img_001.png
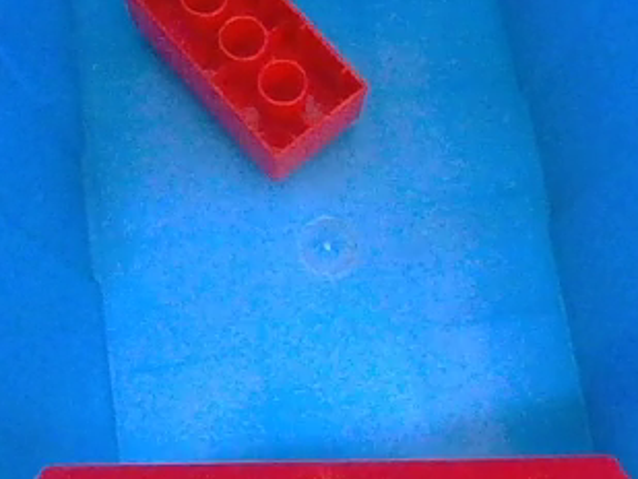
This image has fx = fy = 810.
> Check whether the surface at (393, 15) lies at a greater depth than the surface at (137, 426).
Yes
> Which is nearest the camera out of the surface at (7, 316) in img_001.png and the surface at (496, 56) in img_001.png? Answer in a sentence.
Out of the surface at (7, 316) in img_001.png and the surface at (496, 56) in img_001.png, closest to the camera is the surface at (7, 316) in img_001.png.
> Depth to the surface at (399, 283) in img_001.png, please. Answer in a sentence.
The z-distance from the camera to the surface at (399, 283) in img_001.png is 22.3 cm.
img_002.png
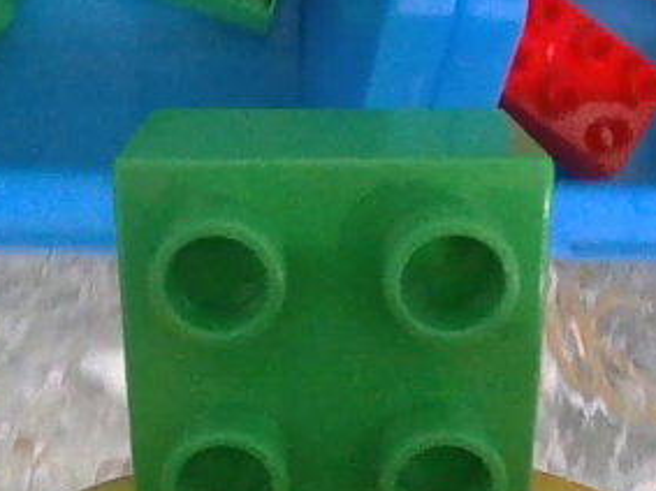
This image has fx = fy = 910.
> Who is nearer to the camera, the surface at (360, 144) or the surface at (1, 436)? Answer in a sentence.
Of the surface at (360, 144) and the surface at (1, 436), nearest the camera position is the surface at (360, 144).
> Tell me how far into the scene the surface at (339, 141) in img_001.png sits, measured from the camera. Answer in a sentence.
The distance from the camera to the surface at (339, 141) in img_001.png is 23.2 cm.
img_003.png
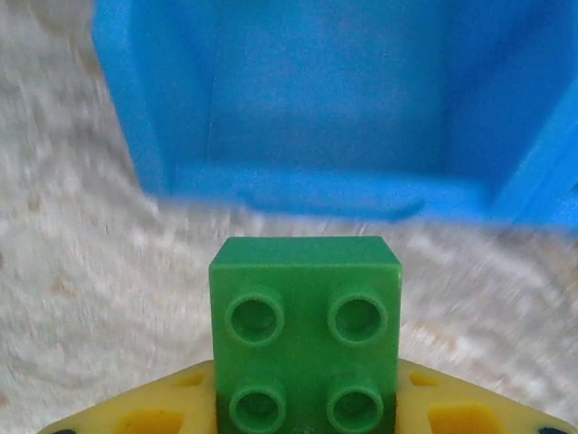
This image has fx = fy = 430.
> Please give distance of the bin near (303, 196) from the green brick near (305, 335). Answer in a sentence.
Between the bin near (303, 196) and the green brick near (305, 335), the distance is 10.6 cm.
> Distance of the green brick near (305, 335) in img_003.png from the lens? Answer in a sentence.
In camera coordinates, the green brick near (305, 335) in img_003.png has a depth of 7.2 cm.
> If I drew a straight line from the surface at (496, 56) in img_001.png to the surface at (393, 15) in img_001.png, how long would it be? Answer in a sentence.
Measured in 3D, the distance from the surface at (496, 56) in img_001.png to the surface at (393, 15) in img_001.png is 3.3 cm.
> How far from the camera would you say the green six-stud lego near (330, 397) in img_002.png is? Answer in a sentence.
The distance between the lens and the green six-stud lego near (330, 397) in img_002.png is 6.9 cm.
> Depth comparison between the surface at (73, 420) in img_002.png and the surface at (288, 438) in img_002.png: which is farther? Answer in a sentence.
As for the surface at (73, 420) in img_002.png and the surface at (288, 438) in img_002.png, the farther away is the surface at (73, 420) in img_002.png.
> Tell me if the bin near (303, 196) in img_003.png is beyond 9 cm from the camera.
Yes
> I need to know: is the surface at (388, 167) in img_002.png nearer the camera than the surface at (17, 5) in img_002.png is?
Yes
